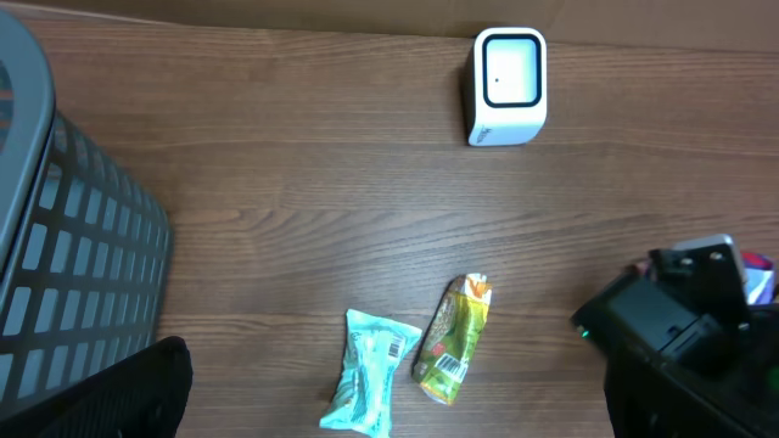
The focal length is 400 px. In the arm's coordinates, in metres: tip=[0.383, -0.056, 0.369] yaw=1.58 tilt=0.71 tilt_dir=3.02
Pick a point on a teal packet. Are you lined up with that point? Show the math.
Teal packet: at (382, 338)
Spot straight below the gripper: (353, 327)
Error right in the image ≈ 0.032 m
Error up in the image ≈ -0.012 m
Image right, in the arm's axes = (cos(yaw), sin(yaw)) = (cos(1.58), sin(1.58)) = (-0.009, 1.000)
Image up, in the arm's axes = (-sin(yaw), cos(yaw)) = (-1.000, -0.009)
Move = error right × image right + error up × image up = 0.032 × (-0.009, 1.000) + (-0.012) × (-1.000, -0.009) = (0.012, 0.032) m
New position = tip + move = (0.383, -0.056) + (0.012, 0.032) = (0.395, -0.024) m
Length of the move = √(0.012² + 0.032²) = 0.034 m
Lined up (within 0.02 m)? 0.034 ≥ 0.02, so no
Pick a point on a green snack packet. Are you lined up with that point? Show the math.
Green snack packet: at (442, 364)
Spot straight below the gripper: (353, 327)
Error right in the image ≈ 0.091 m
Error up in the image ≈ -0.036 m
Image right, in the arm's axes = (cos(yaw), sin(yaw)) = (cos(1.58), sin(1.58)) = (-0.009, 1.000)
Image up, in the arm's axes = (-sin(yaw), cos(yaw)) = (-1.000, -0.009)
Move = error right × image right + error up × image up = 0.091 × (-0.009, 1.000) + (-0.036) × (-1.000, -0.009) = (0.035, 0.091) m
New position = tip + move = (0.383, -0.056) + (0.035, 0.091) = (0.418, 0.035) m
Length of the move = √(0.035² + 0.091²) = 0.097 m
Lined up (within 0.02 m)? 0.097 ≥ 0.02, so no
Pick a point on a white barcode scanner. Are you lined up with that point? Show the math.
White barcode scanner: at (504, 78)
Spot straight below the gripper: (353, 327)
Error right in the image ≈ 0.166 m
Error up in the image ≈ 0.286 m
Image right, in the arm's axes = (cos(yaw), sin(yaw)) = (cos(1.58), sin(1.58)) = (-0.009, 1.000)
Image up, in the arm's axes = (-sin(yaw), cos(yaw)) = (-1.000, -0.009)
Move = error right × image right + error up × image up = 0.166 × (-0.009, 1.000) + 0.286 × (-1.000, -0.009) = (-0.287, 0.163) m
New position = tip + move = (0.383, -0.056) + (-0.287, 0.163) = (0.096, 0.107) m
Length of the move = √((-0.287)² + 0.163²) = 0.330 m
Lined up (within 0.02 m)? 0.330 ≥ 0.02, so no
